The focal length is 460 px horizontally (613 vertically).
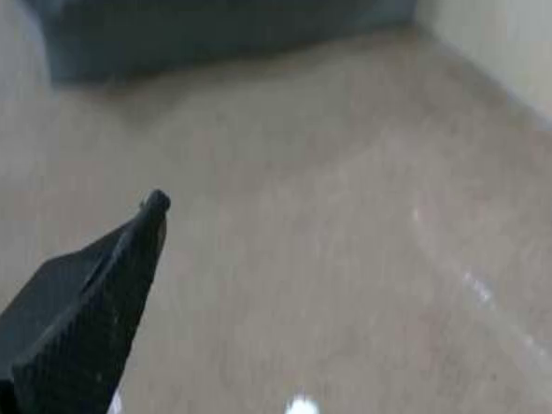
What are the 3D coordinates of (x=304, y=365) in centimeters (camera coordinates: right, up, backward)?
(2.5, -10.1, -38.5)

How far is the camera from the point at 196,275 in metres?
0.439

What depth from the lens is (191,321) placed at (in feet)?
1.329

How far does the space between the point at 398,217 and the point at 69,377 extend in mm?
464

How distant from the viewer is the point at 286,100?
652 millimetres

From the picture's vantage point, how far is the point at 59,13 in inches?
23.82

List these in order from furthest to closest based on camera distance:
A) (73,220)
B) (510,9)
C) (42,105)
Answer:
(510,9)
(42,105)
(73,220)

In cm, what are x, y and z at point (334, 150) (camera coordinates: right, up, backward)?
(7.6, 5.3, -58.3)

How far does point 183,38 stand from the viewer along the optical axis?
70.5 centimetres

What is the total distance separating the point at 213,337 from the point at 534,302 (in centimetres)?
32.8

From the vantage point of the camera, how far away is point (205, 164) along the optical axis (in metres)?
0.544

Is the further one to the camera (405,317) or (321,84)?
(321,84)

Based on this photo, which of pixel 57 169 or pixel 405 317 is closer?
pixel 405 317

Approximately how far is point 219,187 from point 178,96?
15.9 centimetres

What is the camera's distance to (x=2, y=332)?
0.279 feet

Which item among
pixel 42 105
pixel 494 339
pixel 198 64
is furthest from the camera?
pixel 198 64

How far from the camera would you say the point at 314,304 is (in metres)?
0.426

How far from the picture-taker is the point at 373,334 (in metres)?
0.411

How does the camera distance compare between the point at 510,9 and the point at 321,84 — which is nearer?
the point at 321,84

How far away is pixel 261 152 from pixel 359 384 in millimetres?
266

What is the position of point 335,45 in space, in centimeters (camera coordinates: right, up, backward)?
(10.3, 20.4, -77.7)

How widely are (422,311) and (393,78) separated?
1.233ft

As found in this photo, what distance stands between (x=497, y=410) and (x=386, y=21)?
656 millimetres
